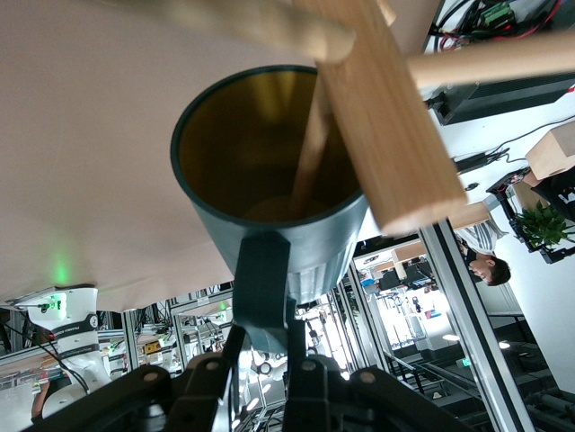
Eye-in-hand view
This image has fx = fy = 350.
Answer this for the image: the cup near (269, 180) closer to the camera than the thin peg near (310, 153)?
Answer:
nope
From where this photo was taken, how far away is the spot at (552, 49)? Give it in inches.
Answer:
3.8in, roughly.
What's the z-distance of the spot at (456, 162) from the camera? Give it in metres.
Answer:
It's 1.024m away.
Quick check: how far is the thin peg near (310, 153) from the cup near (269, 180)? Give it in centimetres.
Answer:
Best guess: 5.3cm.
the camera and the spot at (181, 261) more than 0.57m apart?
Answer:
yep
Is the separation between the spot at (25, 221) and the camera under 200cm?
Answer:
yep
